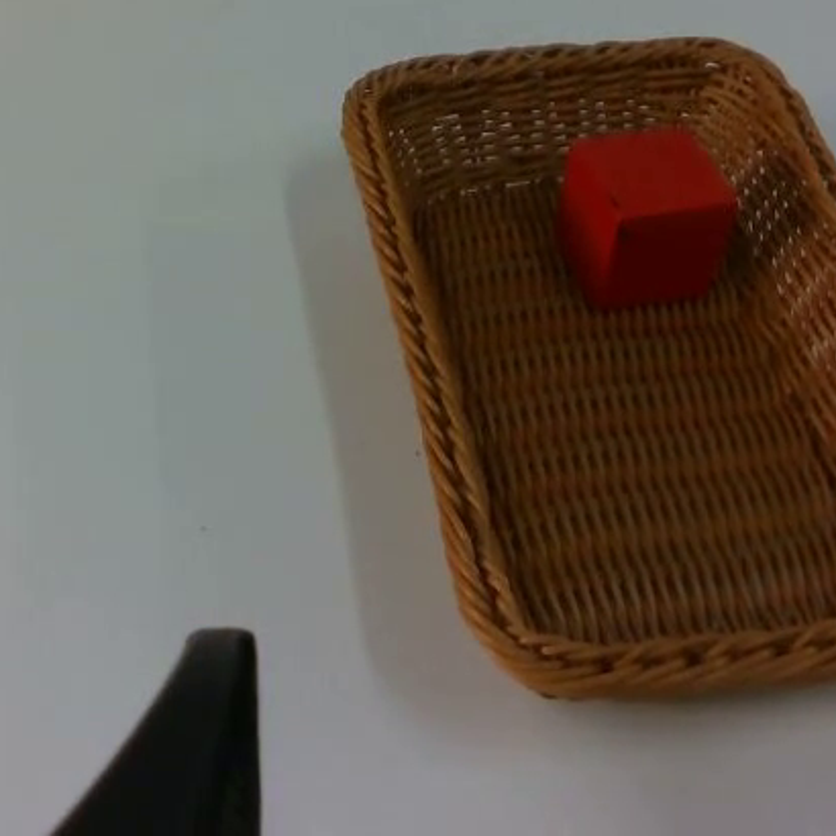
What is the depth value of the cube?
approximately 47.3cm
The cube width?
approximately 6.9cm
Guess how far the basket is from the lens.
approximately 44.6cm
